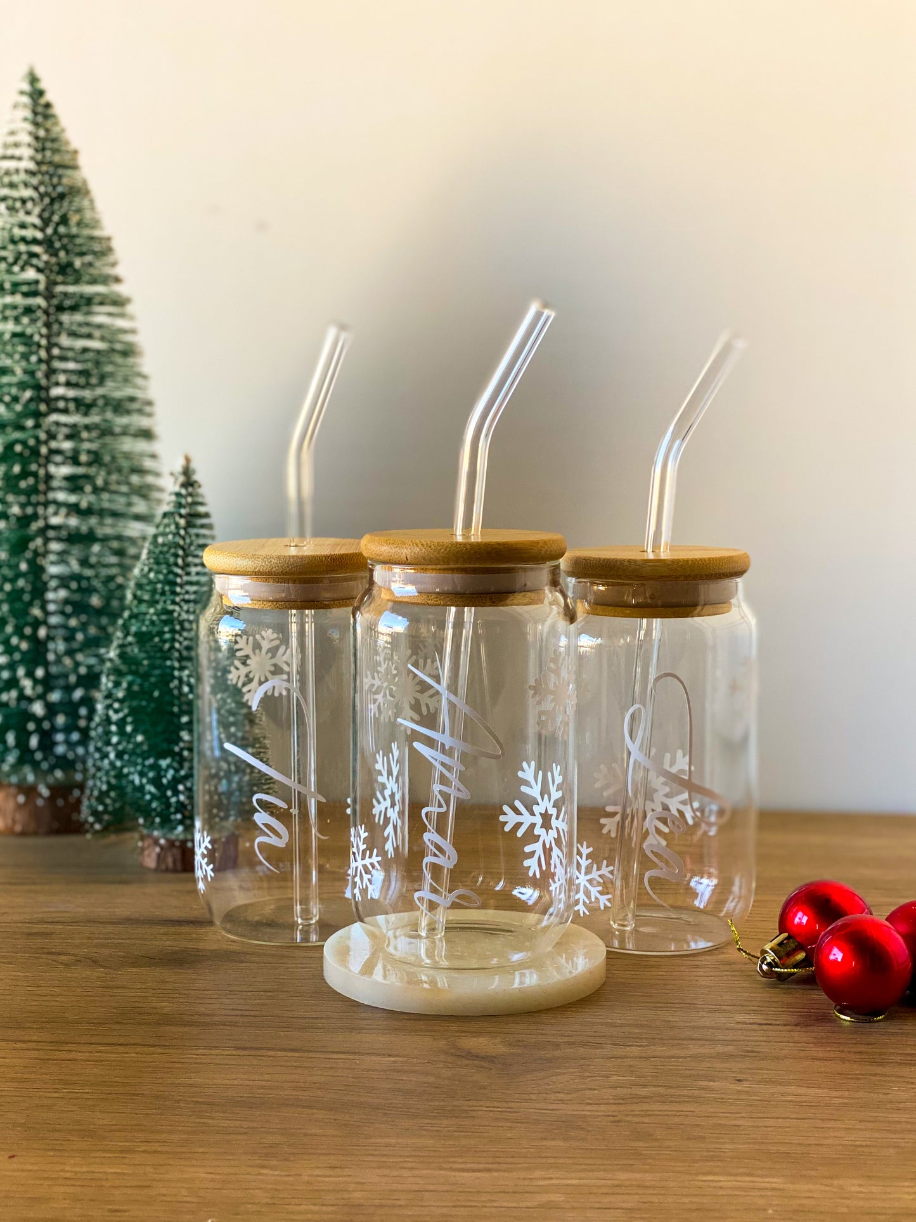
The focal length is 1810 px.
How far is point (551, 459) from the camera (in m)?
0.76
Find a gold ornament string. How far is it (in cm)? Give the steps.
Location: (768, 967)
Endpoints: (726, 918), (809, 975)
Size in pixels = sqrt((809 - 726)^2 + (975 - 918)^2) = 101 px
Physical size ≈ 3.3 cm
Depth = focal length * physical size / size in pixels = 1810 * 3.3 / 101 = 59.1 cm
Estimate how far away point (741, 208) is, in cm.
75.1
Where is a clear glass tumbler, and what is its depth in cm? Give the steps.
Location: (464, 747)
Endpoints: (464, 538), (464, 967)
Size in pixels = 967 - 538 = 429 px
Physical size ≈ 13.8 cm
Depth = focal length * physical size / size in pixels = 1810 * 13.8 / 429 = 58.2 cm
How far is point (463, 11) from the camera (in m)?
0.76
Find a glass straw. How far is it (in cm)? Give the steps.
Location: (473, 531)
Endpoints: (433, 961), (536, 301)
Size in pixels = sqrt((536 - 433)^2 + (961 - 301)^2) = 668 px
Physical size ≈ 22.0 cm
Depth = focal length * physical size / size in pixels = 1810 * 22.0 / 668 = 59.6 cm
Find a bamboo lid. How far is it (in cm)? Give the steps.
Location: (462, 549)
Endpoints: (362, 546), (565, 549)
Size in pixels = sqrt((565 - 362)^2 + (549 - 546)^2) = 203 px
Physical size ≈ 6.3 cm
Depth = focal length * physical size / size in pixels = 1810 * 6.3 / 203 = 56.2 cm
